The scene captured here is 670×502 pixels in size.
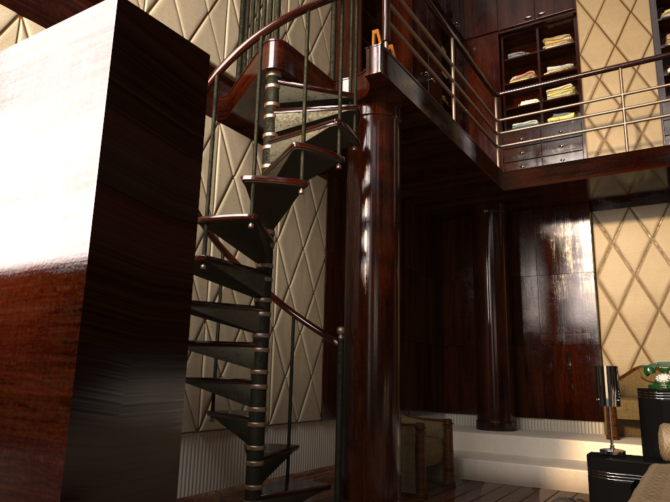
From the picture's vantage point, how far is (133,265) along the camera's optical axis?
132 centimetres

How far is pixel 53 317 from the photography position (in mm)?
1250

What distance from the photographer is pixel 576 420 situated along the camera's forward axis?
4.76 metres

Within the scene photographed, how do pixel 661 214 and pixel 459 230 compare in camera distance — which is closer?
pixel 661 214

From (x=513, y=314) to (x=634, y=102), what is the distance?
2133 mm

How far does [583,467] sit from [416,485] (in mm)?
1205

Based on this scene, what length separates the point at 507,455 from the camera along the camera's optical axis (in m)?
4.26

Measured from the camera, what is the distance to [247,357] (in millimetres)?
2683

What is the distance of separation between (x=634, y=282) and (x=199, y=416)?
12.0 ft

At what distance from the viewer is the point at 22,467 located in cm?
121

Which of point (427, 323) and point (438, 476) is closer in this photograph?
point (438, 476)

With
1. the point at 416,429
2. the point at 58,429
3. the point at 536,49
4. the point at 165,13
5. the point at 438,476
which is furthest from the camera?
the point at 536,49

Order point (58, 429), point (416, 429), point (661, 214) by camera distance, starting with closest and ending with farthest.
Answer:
1. point (58, 429)
2. point (416, 429)
3. point (661, 214)

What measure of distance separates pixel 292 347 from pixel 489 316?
235 cm

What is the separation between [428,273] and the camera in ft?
17.4

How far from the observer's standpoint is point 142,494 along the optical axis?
129 cm

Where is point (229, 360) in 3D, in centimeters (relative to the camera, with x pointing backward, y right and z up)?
(-268, -48, -51)

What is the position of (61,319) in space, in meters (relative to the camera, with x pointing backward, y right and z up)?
(-1.23, -0.58, -0.15)

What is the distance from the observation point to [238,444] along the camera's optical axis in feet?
11.0

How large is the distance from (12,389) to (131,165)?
0.56m

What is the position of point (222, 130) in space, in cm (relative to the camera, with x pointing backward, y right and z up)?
(-347, -67, 72)

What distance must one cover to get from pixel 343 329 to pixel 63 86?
192 cm

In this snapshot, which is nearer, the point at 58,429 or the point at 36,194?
the point at 58,429
